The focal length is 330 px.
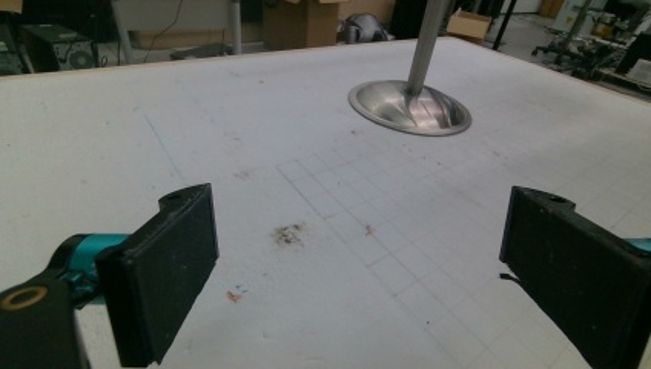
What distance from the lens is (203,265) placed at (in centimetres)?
8.7

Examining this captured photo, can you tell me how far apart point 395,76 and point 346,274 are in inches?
14.49

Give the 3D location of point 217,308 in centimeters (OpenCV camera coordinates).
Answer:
(-5.3, 6.3, 16.6)

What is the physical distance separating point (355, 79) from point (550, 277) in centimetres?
41.0

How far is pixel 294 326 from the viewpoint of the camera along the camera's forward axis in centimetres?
16.3

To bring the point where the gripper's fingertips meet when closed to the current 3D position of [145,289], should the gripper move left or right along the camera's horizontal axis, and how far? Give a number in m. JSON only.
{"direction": "left", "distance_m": 0.044}

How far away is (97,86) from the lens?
1.156 ft

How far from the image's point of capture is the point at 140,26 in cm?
148.4

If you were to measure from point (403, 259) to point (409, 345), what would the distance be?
56 millimetres

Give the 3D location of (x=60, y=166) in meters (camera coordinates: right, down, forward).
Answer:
(-0.191, -0.012, 0.239)

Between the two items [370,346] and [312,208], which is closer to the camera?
[370,346]

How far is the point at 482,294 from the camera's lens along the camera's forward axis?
19.3cm

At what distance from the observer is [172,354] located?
0.146 metres

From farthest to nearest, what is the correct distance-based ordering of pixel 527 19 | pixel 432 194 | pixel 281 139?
pixel 527 19, pixel 281 139, pixel 432 194

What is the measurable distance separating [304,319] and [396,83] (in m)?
0.335

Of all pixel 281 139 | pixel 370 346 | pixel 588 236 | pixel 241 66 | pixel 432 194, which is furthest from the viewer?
pixel 241 66

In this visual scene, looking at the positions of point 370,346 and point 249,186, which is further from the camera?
point 249,186

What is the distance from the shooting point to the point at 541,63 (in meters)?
2.908

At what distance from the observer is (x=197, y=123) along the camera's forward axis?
1.020ft

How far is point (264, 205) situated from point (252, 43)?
2.273 metres

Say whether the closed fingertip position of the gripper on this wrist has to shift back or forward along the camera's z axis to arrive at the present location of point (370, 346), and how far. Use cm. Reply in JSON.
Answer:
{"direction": "forward", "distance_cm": 4.7}

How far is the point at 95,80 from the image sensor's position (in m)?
0.366

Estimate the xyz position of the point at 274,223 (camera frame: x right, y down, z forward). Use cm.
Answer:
(-3.3, 2.7, 21.9)

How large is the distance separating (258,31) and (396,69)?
1.999m

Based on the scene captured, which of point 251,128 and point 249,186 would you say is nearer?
point 249,186

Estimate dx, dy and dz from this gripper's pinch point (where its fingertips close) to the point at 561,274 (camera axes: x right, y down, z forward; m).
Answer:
(0.042, 0.014, -0.039)

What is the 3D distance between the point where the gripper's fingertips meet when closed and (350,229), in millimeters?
114
